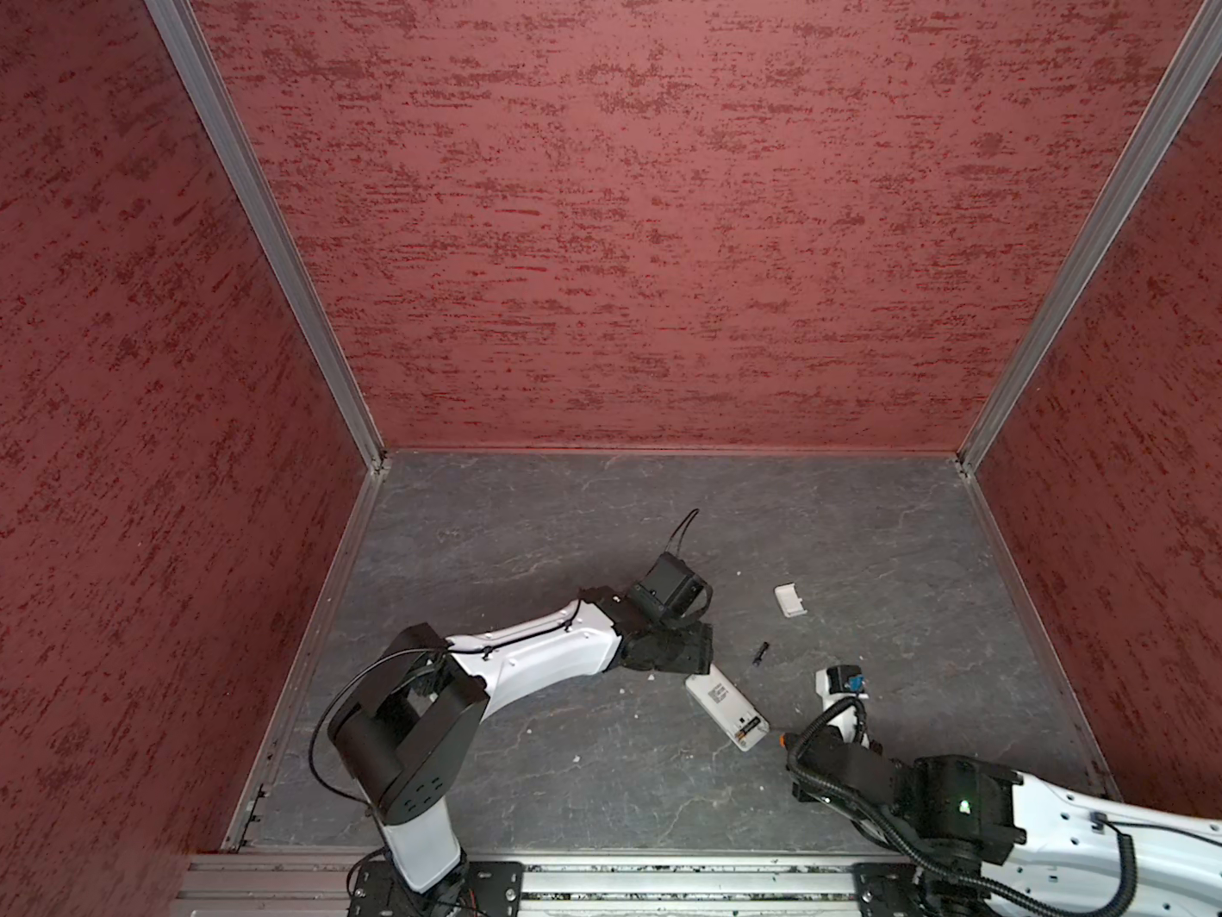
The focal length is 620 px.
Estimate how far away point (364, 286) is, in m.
0.999
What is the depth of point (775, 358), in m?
1.097
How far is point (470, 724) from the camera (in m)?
0.474
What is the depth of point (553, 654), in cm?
56.0
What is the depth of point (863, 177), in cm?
86.3
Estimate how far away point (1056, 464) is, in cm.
102.4
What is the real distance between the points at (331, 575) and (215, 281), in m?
0.508
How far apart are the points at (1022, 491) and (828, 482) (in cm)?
33.3
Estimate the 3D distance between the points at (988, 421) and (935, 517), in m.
0.221
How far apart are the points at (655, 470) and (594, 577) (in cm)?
27.3
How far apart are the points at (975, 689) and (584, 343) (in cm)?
82.7
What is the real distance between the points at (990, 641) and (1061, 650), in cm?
13.8
